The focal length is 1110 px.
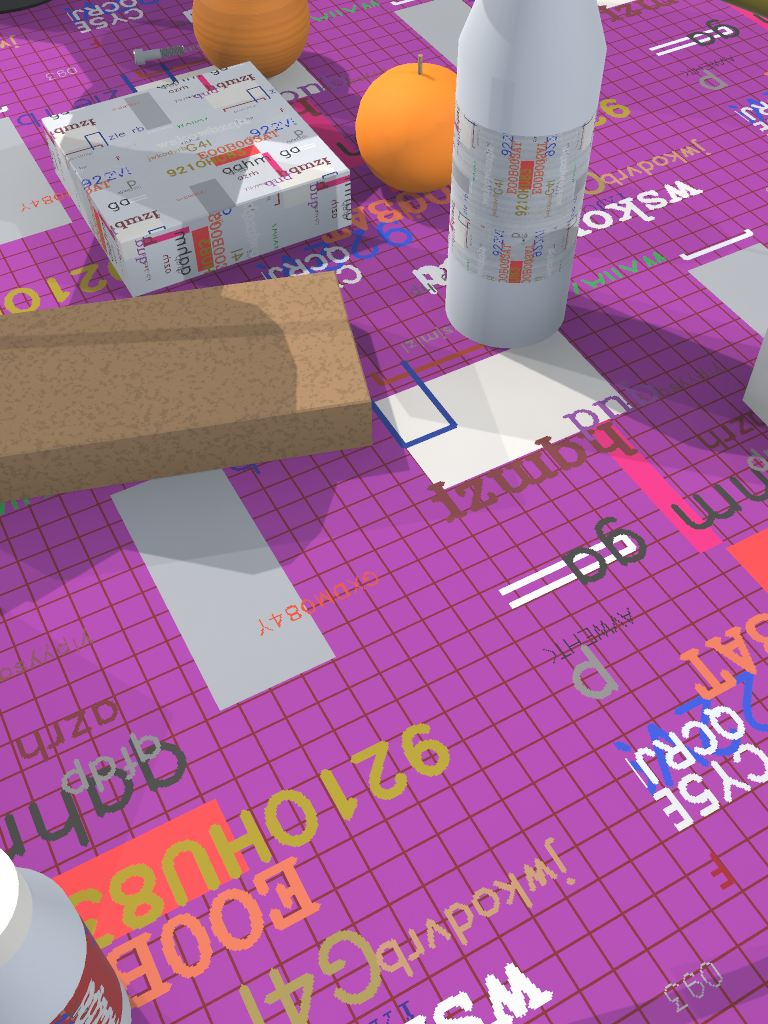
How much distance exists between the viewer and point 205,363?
0.489 meters

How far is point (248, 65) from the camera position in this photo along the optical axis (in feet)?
2.092

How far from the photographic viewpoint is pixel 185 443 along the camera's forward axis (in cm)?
47.1

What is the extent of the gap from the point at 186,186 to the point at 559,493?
0.824ft

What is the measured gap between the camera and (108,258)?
583mm

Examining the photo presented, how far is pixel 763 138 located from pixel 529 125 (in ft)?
0.891

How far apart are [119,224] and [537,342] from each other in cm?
21.3

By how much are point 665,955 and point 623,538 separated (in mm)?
170

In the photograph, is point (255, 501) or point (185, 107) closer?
point (255, 501)

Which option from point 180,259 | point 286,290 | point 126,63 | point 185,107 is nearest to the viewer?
point 286,290

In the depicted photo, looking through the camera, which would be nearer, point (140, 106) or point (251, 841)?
point (251, 841)

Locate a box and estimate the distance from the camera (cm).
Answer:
(197, 176), 56.9 cm

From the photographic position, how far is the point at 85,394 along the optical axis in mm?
477

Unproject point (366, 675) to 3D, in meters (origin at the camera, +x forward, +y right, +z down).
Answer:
(0.422, -0.007, 0.062)

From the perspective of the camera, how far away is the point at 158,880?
1.222 feet

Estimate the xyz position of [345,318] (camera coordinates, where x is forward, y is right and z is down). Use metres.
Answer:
(0.508, -0.018, -0.089)

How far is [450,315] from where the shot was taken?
0.546m

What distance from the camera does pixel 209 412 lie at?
47.0 cm
